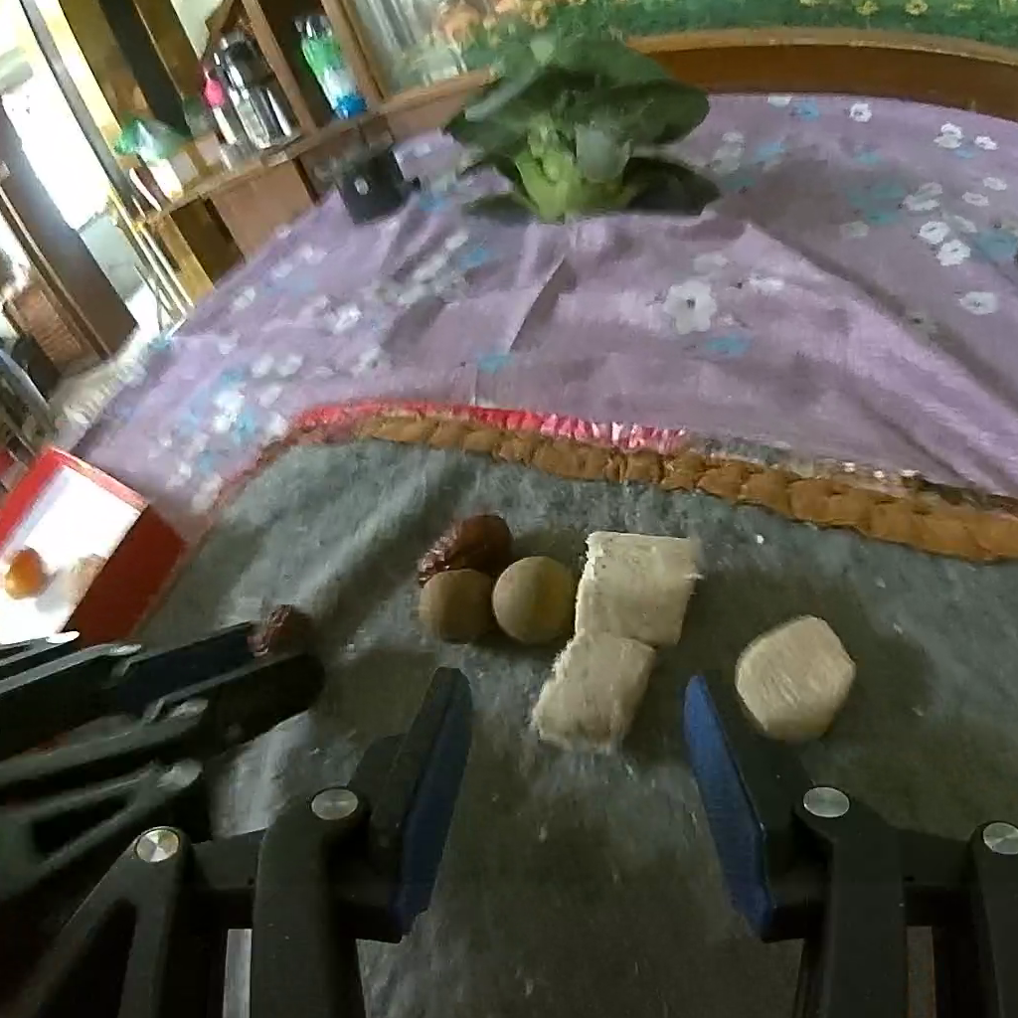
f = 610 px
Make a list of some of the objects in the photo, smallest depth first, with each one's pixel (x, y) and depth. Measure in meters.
beige cube: [793, 679]; 0.130 m
beige cube: [593, 693]; 0.131 m
beige cube: [638, 588]; 0.142 m
round brown ball: [533, 597]; 0.155 m
round brown ball: [455, 605]; 0.165 m
green leafy vegetable: [565, 121]; 0.284 m
small black box: [373, 186]; 0.438 m

